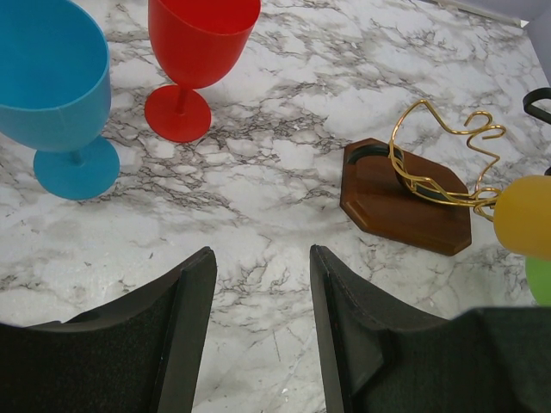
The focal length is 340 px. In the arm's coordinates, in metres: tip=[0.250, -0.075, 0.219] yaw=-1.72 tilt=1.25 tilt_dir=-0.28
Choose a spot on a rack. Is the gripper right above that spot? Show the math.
Rack: pixel (405, 206)
Going straight down, the gripper lands at: (195, 298)
Error right in the picture ~ 0.264 m
Error up in the picture ~ 0.124 m
Picture right, in the arm's axes = (cos(yaw), sin(yaw)) = (cos(-1.72), sin(-1.72)) = (-0.149, -0.989)
Picture up, in the arm's axes = (-sin(yaw), cos(yaw)) = (0.989, -0.149)
Move = error right * picture right + error up * picture up = 0.264 * (-0.149, -0.989) + 0.124 * (0.989, -0.149) = (0.083, -0.280) m
New position = tip + move = (0.250, -0.075) + (0.083, -0.280) = (0.333, -0.355) m
Length of the move = sqrt(0.083**2 + (-0.280)**2) = 0.292 m
Lined up (within 0.02 m)? 0.292 >= 0.02, so no
